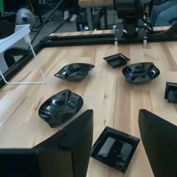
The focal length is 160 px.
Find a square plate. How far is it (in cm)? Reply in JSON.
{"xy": [115, 147], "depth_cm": 25.2}
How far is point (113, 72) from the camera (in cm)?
45.1
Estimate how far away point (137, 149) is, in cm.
25.4
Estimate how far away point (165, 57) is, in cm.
49.2
